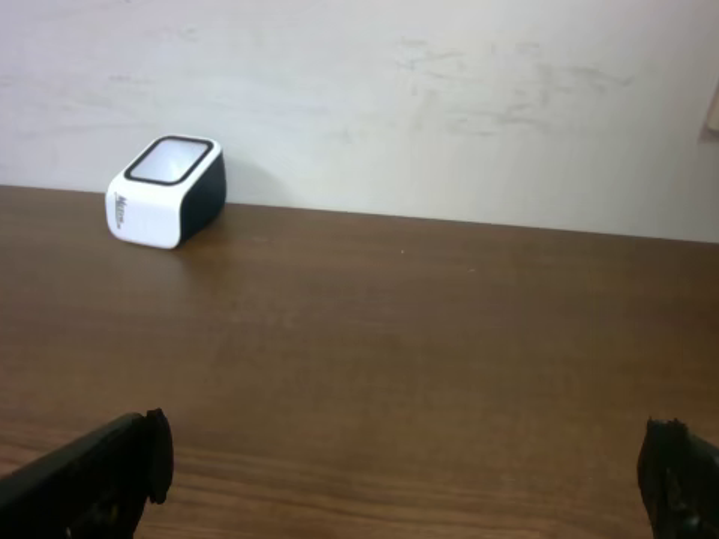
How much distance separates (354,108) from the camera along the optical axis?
574 mm

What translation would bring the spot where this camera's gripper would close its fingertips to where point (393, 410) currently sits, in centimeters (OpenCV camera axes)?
(1.8, 6.3, 24.0)

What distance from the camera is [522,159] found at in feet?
1.892

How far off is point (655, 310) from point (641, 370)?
4.23 inches

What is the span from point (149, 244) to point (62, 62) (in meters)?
0.259

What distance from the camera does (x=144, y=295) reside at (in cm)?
45.6

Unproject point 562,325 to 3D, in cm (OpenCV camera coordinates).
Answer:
(18.4, 5.1, 42.8)

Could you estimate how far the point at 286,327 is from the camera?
1.373 ft

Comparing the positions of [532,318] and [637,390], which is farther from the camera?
[532,318]

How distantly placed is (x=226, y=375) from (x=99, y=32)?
0.450 meters

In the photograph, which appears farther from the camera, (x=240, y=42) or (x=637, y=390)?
(x=240, y=42)

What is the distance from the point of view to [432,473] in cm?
29.1

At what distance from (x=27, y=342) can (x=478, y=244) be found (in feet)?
1.455

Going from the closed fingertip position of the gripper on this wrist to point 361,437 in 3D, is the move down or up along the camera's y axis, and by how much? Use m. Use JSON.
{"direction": "down", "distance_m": 0.074}

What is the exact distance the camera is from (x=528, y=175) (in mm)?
585

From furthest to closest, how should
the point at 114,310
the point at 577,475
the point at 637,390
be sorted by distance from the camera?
the point at 114,310, the point at 637,390, the point at 577,475

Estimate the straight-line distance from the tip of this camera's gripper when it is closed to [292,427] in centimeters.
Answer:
24.2

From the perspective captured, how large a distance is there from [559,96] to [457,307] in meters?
0.282

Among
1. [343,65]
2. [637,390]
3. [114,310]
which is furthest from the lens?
[343,65]

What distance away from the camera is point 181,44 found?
0.564 metres

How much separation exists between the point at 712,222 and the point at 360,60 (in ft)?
1.576

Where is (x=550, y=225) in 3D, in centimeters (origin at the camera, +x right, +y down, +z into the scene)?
(24.8, -5.7, 61.3)

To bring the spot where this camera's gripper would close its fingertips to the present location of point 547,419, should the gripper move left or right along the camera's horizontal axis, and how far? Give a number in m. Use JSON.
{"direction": "right", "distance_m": 0.125}

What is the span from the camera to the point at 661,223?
59.3 centimetres

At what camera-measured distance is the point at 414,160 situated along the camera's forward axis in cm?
59.5

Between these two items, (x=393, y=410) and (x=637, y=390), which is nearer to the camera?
(x=393, y=410)

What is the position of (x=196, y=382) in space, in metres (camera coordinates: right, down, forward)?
(-0.116, 0.081, 0.356)
